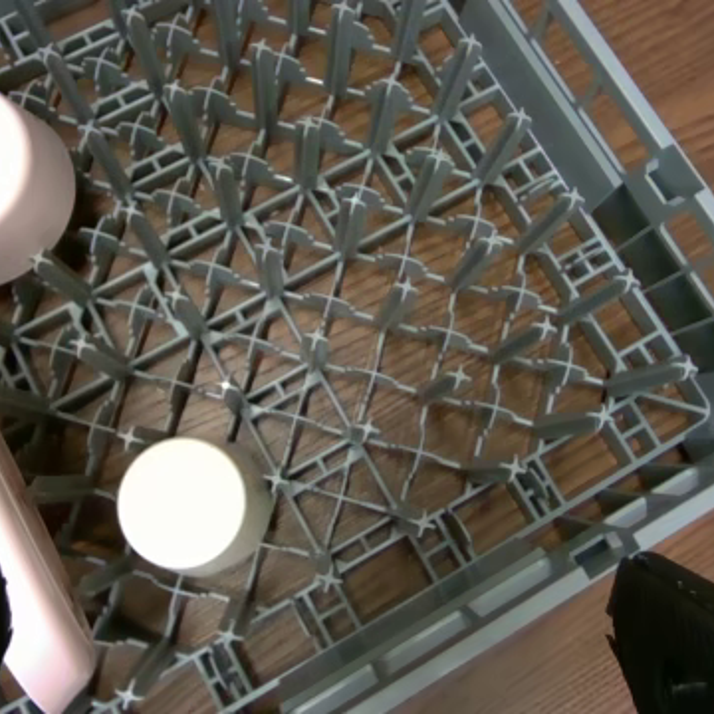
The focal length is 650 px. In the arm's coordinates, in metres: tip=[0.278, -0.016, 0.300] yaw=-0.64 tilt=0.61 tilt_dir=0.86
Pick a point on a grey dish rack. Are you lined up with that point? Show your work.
Grey dish rack: at (340, 258)
Where the gripper would land, going straight down: (288, 499)
Gap right in the picture ≈ 0.031 m
Gap up in the picture ≈ 0.150 m
Picture right, in the arm's axes = (cos(yaw), sin(yaw)) = (cos(-0.64), sin(-0.64)) = (0.802, -0.597)
Picture up, in the arm's axes = (-sin(yaw), cos(yaw)) = (0.597, 0.802)
Move = gap right * picture right + gap up * picture up = 0.031 * (0.802, -0.597) + 0.150 * (0.597, 0.802) = (0.114, 0.102) m
Target = tip + move = (0.278, -0.016) + (0.114, 0.102) = (0.392, 0.086) m
Distance to move = sqrt(0.114^2 + 0.102^2) = 0.153 m
Lined up (within 0.02 m)? 0.153 >= 0.02, so no
